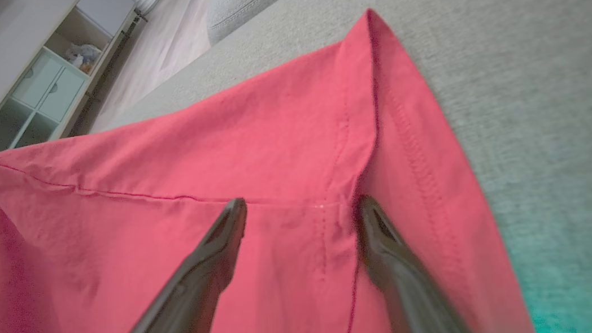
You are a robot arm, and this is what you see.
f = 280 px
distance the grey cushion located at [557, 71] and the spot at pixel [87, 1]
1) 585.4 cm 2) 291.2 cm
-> 2
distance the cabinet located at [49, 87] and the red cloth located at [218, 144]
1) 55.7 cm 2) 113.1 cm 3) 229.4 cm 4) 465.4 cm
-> 3
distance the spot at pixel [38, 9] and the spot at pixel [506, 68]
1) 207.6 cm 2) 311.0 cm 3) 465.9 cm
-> 2
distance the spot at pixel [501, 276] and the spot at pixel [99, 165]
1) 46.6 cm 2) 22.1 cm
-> 2
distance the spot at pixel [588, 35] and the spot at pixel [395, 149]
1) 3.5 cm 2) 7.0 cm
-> 2
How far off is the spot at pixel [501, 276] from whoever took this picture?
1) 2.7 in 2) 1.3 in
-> 1
